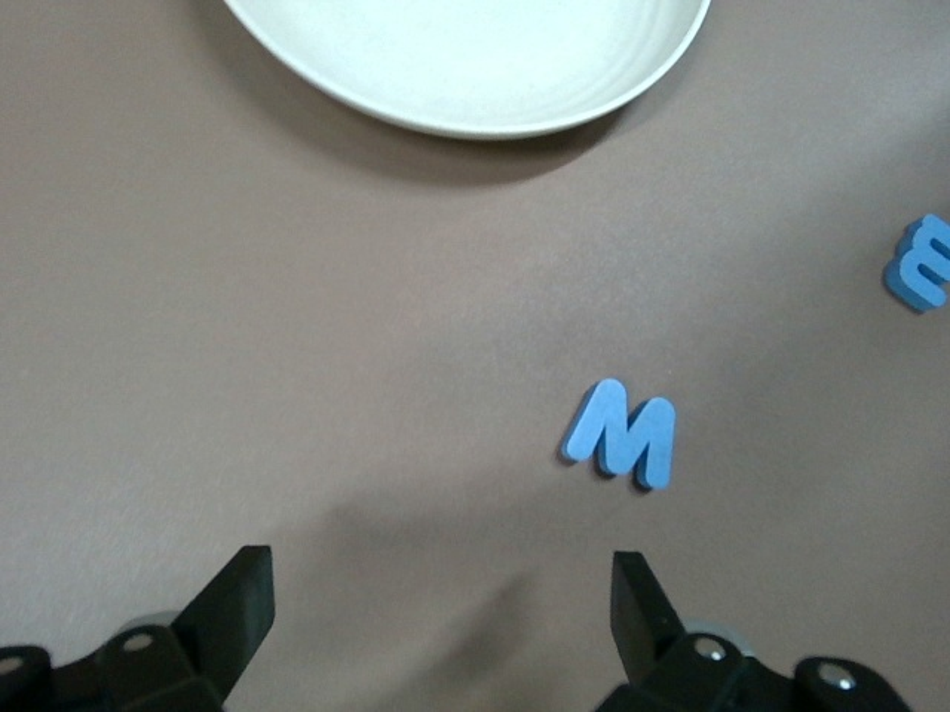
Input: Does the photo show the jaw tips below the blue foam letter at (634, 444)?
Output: Yes.
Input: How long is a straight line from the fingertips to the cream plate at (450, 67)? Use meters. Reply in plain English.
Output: 0.185 meters, roughly.
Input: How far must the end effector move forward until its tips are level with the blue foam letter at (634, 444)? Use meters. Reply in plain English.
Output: I'd say 0.040 meters.
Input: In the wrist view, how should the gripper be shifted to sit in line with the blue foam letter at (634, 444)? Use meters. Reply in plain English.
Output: Approximately 0.064 meters right and 0.030 meters up.
